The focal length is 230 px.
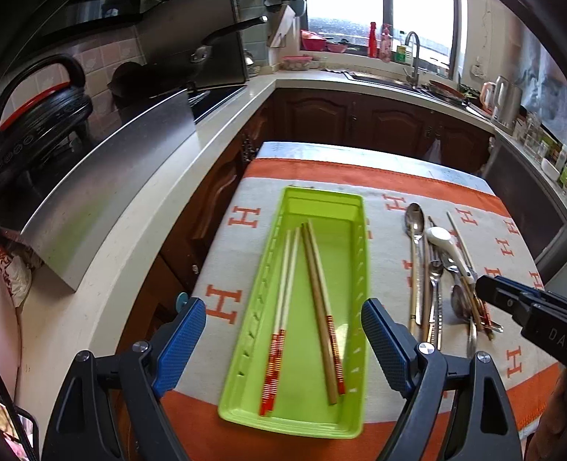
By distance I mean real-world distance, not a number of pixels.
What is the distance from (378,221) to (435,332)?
0.194m

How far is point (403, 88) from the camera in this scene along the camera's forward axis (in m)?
0.826

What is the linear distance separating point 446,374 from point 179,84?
28.65 inches

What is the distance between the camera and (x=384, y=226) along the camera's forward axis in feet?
1.092

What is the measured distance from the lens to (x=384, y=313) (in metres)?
0.092

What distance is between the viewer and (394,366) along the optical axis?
6.7 cm

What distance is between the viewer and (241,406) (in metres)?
0.168

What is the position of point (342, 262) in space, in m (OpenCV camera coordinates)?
(0.077, 0.041, 0.288)

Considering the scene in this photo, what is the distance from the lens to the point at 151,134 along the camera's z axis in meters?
0.257

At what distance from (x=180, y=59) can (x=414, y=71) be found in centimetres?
123.5

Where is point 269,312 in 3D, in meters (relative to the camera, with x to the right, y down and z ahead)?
(-0.016, 0.092, 0.242)

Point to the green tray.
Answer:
[357,431]

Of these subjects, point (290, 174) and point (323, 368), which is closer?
point (323, 368)

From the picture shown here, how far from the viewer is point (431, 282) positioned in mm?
253

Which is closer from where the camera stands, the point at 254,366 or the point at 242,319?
the point at 254,366

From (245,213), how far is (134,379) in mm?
318

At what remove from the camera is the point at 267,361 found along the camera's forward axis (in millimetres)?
203

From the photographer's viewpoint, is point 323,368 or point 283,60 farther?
point 283,60
